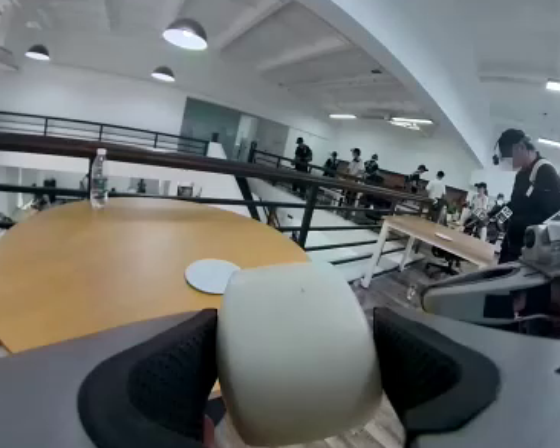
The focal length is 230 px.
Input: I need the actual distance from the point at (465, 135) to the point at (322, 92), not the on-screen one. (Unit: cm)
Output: 455.3
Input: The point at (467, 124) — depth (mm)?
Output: 3034
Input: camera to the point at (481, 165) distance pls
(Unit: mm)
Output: 4370
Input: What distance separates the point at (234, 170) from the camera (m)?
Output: 1.255
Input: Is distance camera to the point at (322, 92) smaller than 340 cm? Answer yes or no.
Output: No
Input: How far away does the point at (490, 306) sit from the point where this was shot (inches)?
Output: 5.2
